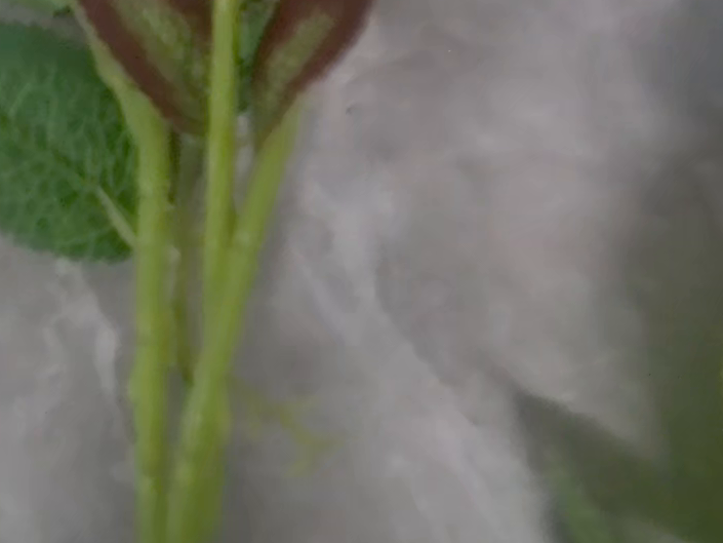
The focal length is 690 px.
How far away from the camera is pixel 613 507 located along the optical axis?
111 millimetres

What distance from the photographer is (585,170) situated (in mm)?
120

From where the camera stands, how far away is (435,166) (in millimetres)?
113

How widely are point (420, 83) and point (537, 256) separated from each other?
0.031 metres

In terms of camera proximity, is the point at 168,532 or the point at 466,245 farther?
the point at 466,245

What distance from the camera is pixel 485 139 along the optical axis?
0.116 metres

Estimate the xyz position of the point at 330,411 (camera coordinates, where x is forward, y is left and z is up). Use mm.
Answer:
(102, 5, -19)

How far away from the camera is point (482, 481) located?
107 mm

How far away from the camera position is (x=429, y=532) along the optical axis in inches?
4.07

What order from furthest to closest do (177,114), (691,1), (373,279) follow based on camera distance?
(691,1), (373,279), (177,114)

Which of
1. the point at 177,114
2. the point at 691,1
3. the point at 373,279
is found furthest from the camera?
the point at 691,1

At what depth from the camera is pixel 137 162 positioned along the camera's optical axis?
85 millimetres

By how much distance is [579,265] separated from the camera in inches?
4.60

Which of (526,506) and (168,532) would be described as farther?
(526,506)

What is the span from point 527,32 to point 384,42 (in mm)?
24

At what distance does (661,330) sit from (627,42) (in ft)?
0.144

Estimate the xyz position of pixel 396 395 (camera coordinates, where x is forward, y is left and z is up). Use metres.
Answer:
(0.105, -0.004, -0.018)

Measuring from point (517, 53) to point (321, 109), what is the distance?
0.110ft

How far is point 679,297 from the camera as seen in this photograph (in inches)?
4.74

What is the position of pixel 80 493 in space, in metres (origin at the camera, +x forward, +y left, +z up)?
(0.090, 0.040, -0.029)

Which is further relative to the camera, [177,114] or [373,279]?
[373,279]

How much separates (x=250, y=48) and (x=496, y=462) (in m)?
0.066

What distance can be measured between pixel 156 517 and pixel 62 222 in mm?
38
